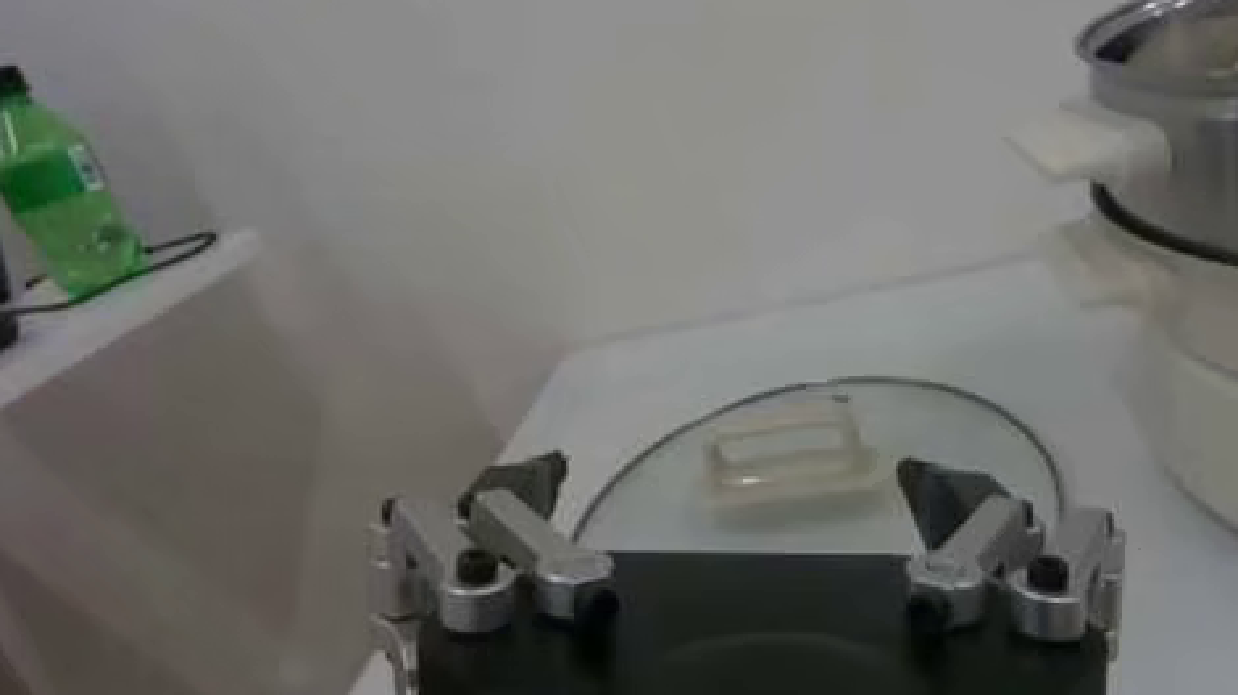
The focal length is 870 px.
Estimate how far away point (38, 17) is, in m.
0.795
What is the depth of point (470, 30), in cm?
73.0
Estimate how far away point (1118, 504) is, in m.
0.437
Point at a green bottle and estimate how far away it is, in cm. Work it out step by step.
Location: (48, 175)
Edge pixels: (6, 200), (90, 155)
Size in pixels = sqrt((90 - 6)^2 + (200 - 155)^2) = 95 px
Real size: about 6.4 cm
Distance = focal length * real size / size in pixels = 870 * 6.4 / 95 = 58.6 cm
